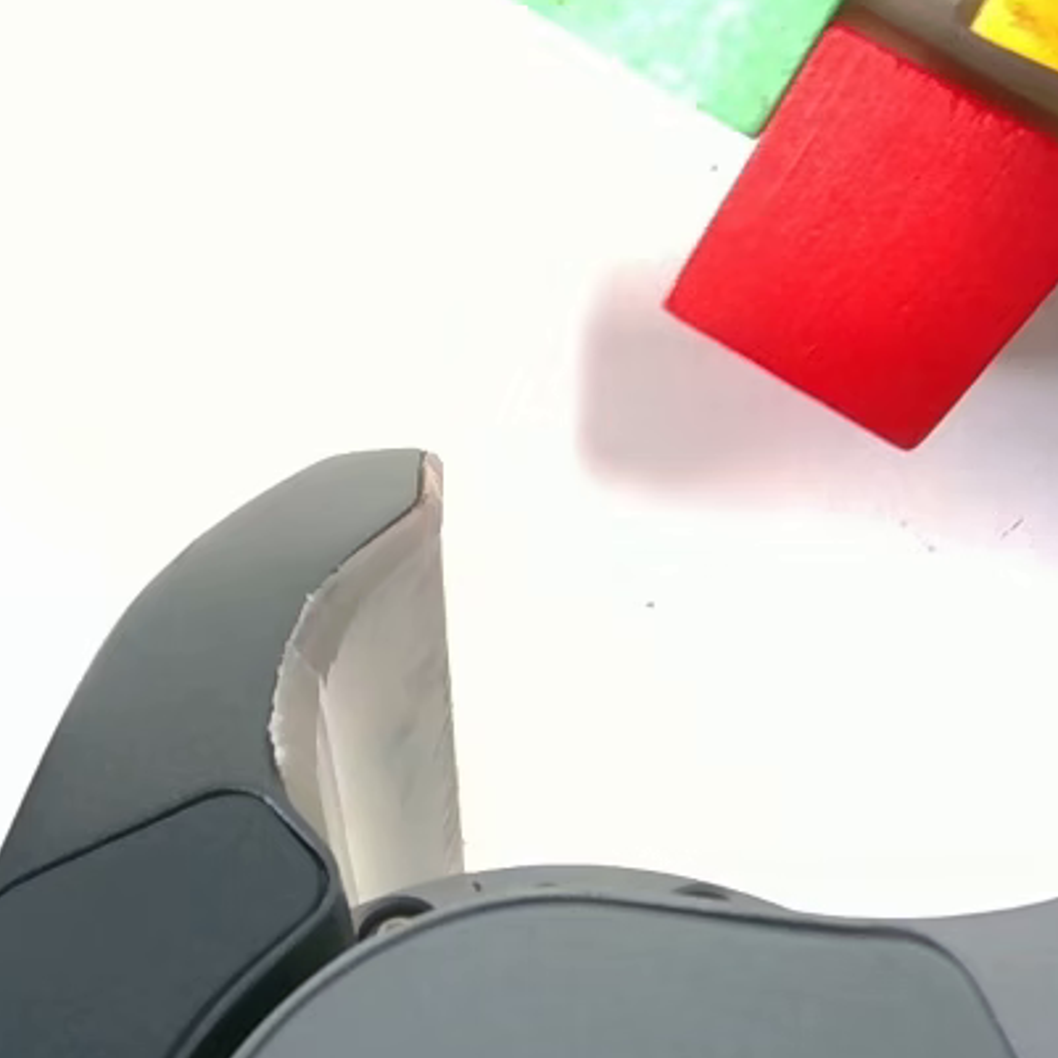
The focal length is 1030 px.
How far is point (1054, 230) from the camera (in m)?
0.122
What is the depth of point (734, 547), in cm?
20.0
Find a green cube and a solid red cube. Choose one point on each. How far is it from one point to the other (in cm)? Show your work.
Green cube: pixel (711, 6), depth: about 12.3 cm
Solid red cube: pixel (903, 217), depth: about 12.7 cm
Gap across the image: about 3.5 cm
Depth gap = 12.7 - 12.3 = 0.4 cm
Distance = sqrt(gap across the image^2 + depth gap^2) = sqrt(3.5^2 + 0.4^2) = 3.5 cm
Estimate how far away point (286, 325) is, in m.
0.212
